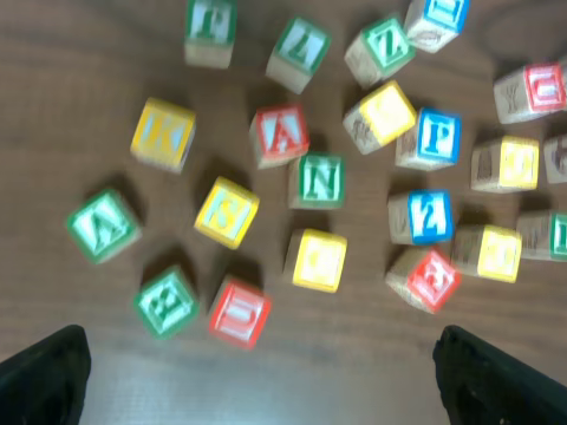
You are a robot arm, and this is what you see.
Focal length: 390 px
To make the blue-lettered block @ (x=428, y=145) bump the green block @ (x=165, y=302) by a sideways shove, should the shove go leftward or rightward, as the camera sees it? leftward
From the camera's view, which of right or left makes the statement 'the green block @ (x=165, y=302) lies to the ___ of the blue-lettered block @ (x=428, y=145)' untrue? right
